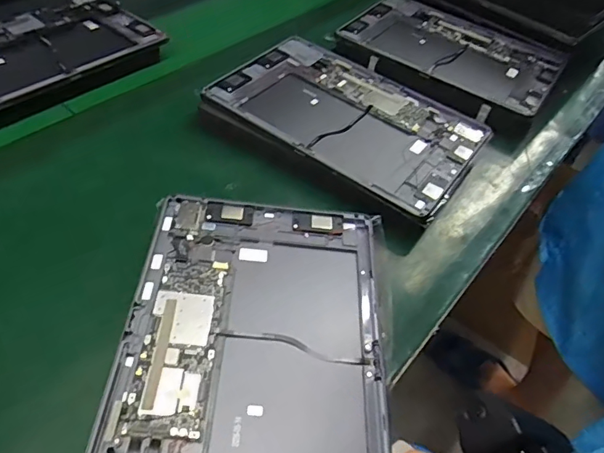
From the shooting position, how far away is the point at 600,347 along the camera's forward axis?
454 millimetres

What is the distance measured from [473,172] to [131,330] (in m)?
0.351

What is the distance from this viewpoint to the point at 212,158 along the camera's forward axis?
442mm

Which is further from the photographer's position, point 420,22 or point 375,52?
point 420,22

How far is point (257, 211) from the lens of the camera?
38.3 cm

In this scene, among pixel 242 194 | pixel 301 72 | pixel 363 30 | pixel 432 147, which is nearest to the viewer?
pixel 242 194

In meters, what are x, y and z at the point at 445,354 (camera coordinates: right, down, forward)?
(0.358, 0.318, 1.185)

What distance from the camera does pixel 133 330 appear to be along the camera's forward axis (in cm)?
30.1

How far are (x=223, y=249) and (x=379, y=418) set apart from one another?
16.0cm

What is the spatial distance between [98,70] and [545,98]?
0.490 metres

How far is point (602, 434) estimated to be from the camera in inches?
10.69

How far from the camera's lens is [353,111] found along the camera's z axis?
48.9cm

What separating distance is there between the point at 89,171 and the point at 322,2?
51.1cm

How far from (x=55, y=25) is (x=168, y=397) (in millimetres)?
474

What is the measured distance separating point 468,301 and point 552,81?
723mm

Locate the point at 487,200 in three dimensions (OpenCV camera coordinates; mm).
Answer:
(178, -25, 461)

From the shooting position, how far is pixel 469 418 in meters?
0.251

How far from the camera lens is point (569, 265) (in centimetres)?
49.3

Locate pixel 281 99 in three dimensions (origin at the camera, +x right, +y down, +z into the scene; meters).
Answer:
(-0.021, -0.130, 0.489)

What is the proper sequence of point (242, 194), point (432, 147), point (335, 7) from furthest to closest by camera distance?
point (335, 7), point (432, 147), point (242, 194)

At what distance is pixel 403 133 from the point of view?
0.472m

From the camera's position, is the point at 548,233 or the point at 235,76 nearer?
the point at 235,76

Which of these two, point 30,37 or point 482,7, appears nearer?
point 30,37
